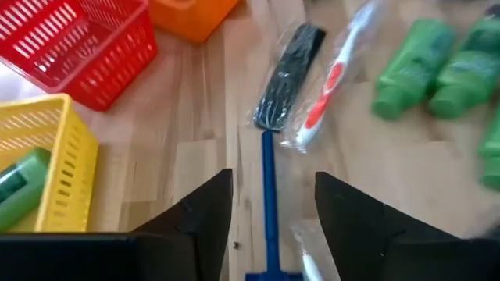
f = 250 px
Which of the gripper's sides, left or right, faces the green mini bottle @ x=405, y=81 from the wrist camera's view?
Right
Putting the slim blue handle and the green mini bottle @ x=405, y=81 in a lunchbox without changing their sideways order in the image, on which side does the green mini bottle @ x=405, y=81 end up: right or left?
Right
